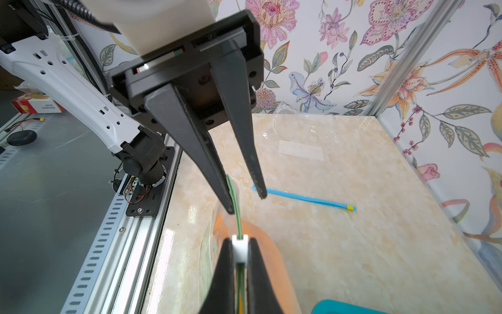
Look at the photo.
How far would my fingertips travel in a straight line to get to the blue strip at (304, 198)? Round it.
16 inches.
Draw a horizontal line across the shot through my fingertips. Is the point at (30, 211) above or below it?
Above.
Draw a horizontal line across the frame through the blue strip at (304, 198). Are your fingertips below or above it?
Below.
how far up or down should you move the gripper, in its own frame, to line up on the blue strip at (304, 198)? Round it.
9 inches down.
